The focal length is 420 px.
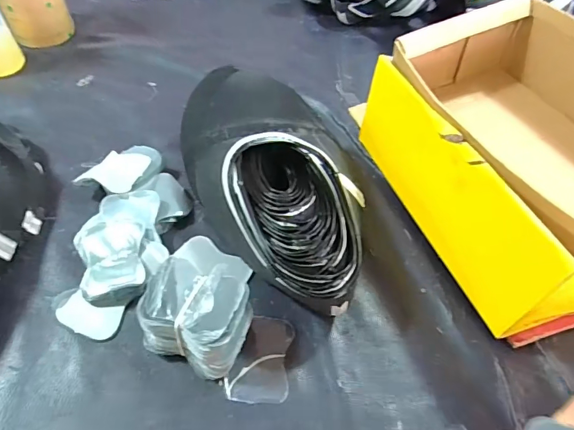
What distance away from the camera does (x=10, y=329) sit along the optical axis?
1.219ft

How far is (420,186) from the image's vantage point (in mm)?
436

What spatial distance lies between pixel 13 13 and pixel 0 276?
42.0 centimetres

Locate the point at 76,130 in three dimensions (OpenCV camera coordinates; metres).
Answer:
(-0.265, -0.106, 0.525)

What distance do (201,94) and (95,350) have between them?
27.3cm

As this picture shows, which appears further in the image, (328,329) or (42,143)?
(42,143)

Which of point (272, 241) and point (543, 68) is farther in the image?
point (543, 68)

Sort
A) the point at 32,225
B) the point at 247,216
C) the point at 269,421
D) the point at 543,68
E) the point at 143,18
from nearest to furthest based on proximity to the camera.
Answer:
the point at 269,421 → the point at 247,216 → the point at 32,225 → the point at 543,68 → the point at 143,18

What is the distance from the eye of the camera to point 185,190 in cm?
46.6

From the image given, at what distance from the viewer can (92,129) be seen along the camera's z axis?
52.8 centimetres

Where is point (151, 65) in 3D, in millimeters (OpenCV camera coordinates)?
(-199, -218, 614)

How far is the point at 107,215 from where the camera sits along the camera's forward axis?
0.41 meters

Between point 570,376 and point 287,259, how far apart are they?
265 mm

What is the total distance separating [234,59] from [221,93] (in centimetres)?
20.4

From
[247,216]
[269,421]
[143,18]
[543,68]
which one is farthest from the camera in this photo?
[143,18]

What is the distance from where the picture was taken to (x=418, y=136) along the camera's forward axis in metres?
0.42

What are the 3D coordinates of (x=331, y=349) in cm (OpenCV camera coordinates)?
(4.0, 12.0, 37.7)

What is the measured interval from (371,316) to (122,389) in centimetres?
22.8

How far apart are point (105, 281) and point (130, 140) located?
211mm

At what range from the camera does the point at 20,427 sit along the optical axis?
32.6 cm

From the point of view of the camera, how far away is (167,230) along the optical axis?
444mm

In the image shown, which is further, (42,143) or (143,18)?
(143,18)

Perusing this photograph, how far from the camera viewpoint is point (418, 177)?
0.44 m
